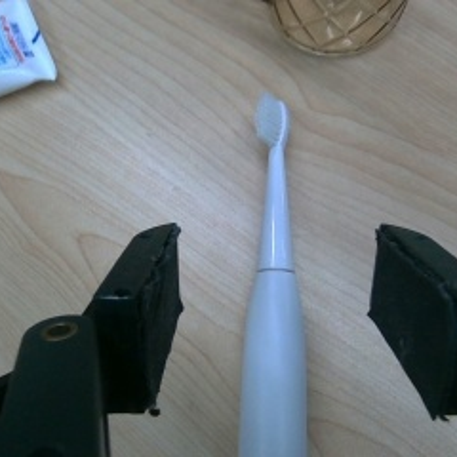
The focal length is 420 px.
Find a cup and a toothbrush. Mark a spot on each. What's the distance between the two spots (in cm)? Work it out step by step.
Cup: at (332, 27), depth ≈ 19.2 cm
Toothbrush: at (273, 368), depth ≈ 15.3 cm
Gap in the image plane ≈ 14.9 cm
Depth gap = 19.2 - 15.3 = 3.9 cm
Straight-line distance = √(gap in the image plane² + depth gap²) = √(14.9² + 3.9²) = 15.4 cm
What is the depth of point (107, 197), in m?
0.196
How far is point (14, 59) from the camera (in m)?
0.208
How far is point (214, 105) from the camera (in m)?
0.208
